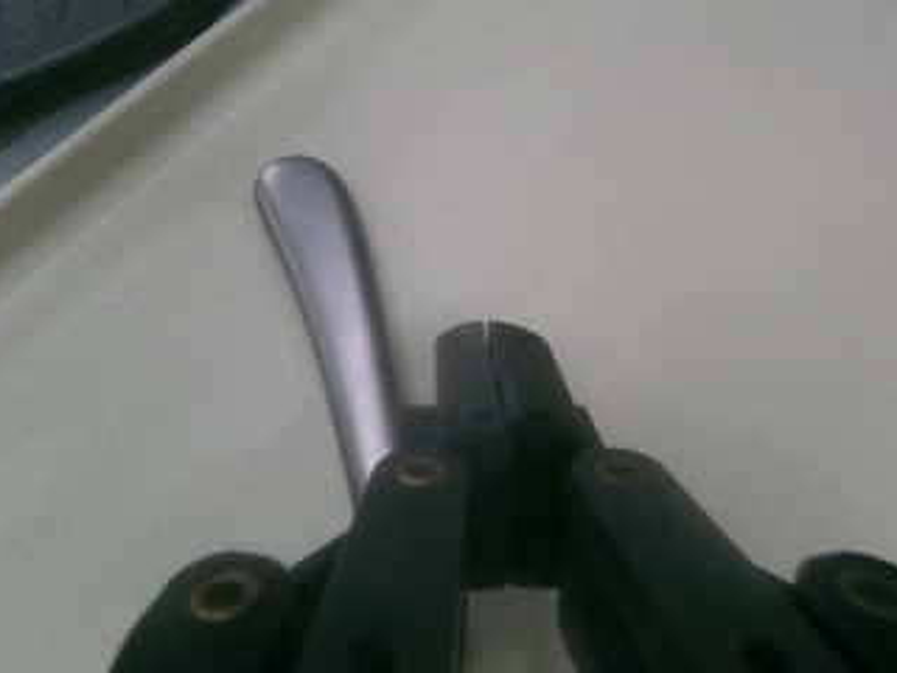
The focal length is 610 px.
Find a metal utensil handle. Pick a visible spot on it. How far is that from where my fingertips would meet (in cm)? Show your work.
Where the fingertips would meet: pixel (478, 377), depth: about 11.4 cm
Metal utensil handle: pixel (323, 298), depth: about 11.8 cm
Forward = object depth - fingertip depth = 11.8 - 11.4 = 0.4 cm
Right of the fingertips: about -3.0 cm
Down from the fingertips: about -1.5 cm
Total distance = sqrt(forward^2 + right^2 + down^2) = sqrt(0.4^2 + (-3.0)^2 + (-1.5)^2) = 3.4 cm
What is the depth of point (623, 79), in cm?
14.6
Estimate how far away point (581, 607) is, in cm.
6.6
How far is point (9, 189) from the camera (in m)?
0.114
